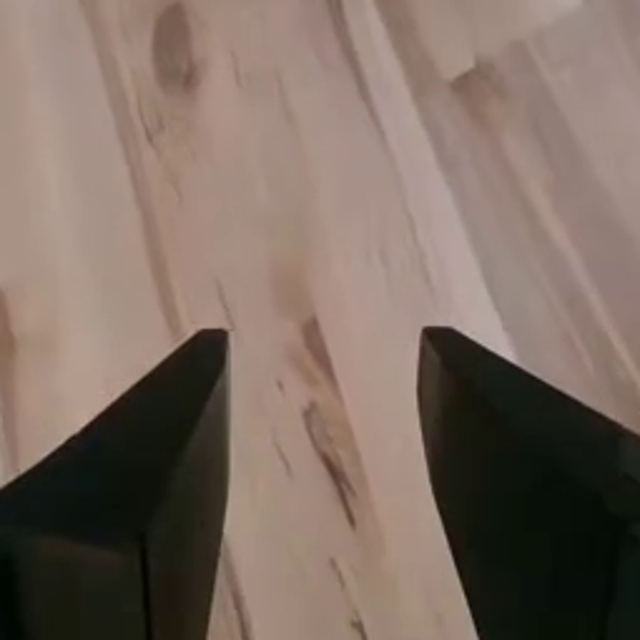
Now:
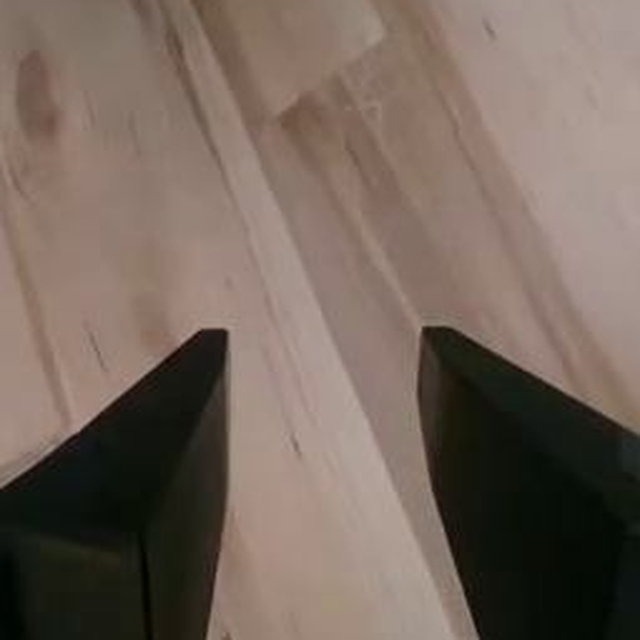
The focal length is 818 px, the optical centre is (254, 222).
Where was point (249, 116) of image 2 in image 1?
[416, 80]
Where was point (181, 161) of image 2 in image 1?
[335, 123]
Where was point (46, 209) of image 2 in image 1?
[179, 165]
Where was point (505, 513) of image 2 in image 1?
on the gripper
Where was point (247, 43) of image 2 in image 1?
[418, 3]
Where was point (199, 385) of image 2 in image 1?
on the gripper
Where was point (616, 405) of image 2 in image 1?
out of view
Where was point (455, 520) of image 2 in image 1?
on the gripper
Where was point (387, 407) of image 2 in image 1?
hidden
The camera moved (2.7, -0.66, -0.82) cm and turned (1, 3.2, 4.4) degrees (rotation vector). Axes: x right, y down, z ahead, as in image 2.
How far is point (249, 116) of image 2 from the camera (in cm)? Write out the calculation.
Match in image 1: (416, 80)
Lens distortion: small
Without the rotation = (416, 80) rotated by (-1, -3.2, -4.4) degrees = (358, 86)
Shift in x = 358 − 249 = 109 px
Pixels from centre = 358 − 254 = 104 px
Depth = (focal length × move right − pixels from centre × move ahead) / shift = (818 × 2.7 − 104 × (-0.82)) / 109 = (2208.6 − (-85.28)) / 109 = 2293.88 / 109 = 21.0 cm
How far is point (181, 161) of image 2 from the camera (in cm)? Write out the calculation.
Match in image 1: (335, 123)
Lens distortion: small
Without the rotation = (335, 123) rotated by (-1, -3.2, -4.4) degrees = (282, 134)
Shift in x = 282 − 181 = 101 px
Pixels from centre = 282 − 254 = 28 px
Depth = (focal length × move right − pixels from centre × move ahead) / shift = (818 × 2.7 − 28 × (-0.82)) / 101 = (2208.6 − (-22.96)) / 101 = 2231.56 / 101 = 22.1 cm
